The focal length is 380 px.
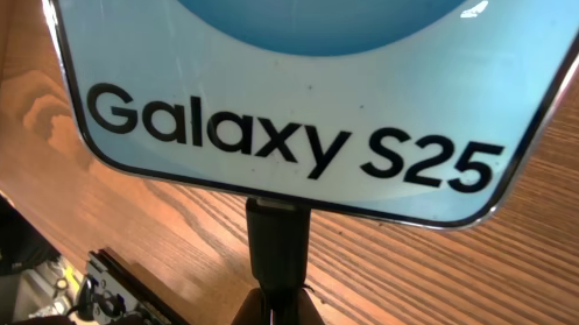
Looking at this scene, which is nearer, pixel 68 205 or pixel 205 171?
pixel 205 171

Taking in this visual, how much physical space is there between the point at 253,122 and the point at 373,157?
0.067ft

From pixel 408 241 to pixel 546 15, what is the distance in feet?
0.815

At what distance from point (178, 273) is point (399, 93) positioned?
0.401m

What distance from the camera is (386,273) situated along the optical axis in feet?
0.937

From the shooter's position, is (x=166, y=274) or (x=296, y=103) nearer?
(x=296, y=103)

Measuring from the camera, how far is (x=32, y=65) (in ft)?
1.985

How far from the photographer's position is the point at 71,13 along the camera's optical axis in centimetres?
5.7

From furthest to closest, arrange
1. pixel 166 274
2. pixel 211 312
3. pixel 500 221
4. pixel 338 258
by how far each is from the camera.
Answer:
pixel 166 274 → pixel 211 312 → pixel 338 258 → pixel 500 221

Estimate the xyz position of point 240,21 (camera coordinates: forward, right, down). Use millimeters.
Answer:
(55, -7, -20)

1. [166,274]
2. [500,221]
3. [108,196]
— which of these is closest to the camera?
[500,221]

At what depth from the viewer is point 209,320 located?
1.261 feet

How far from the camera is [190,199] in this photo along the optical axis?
1.312 feet

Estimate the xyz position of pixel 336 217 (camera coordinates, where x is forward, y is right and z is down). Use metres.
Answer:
(0.308, 0.038, 0.045)

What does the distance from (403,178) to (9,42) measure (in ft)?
2.665

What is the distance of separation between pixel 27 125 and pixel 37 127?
0.124ft

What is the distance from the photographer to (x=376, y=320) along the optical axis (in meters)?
0.289

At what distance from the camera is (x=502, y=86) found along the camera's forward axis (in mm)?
52

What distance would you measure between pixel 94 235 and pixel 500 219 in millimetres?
476

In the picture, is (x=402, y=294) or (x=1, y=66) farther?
(x=1, y=66)

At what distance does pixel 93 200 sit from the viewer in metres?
0.500

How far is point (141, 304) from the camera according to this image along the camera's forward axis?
40.1 cm

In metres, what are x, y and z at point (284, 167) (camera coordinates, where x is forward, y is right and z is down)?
(0.065, -0.001, 0.001)
